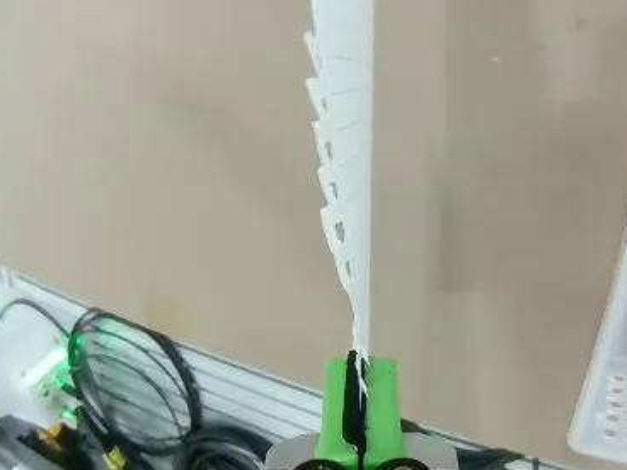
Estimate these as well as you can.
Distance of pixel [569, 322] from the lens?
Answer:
35 cm
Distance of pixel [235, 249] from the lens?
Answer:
46 cm
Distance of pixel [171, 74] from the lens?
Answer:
42 cm
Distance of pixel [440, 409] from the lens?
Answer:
43 cm
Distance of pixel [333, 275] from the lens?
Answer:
42 cm
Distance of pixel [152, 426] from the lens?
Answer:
88 cm
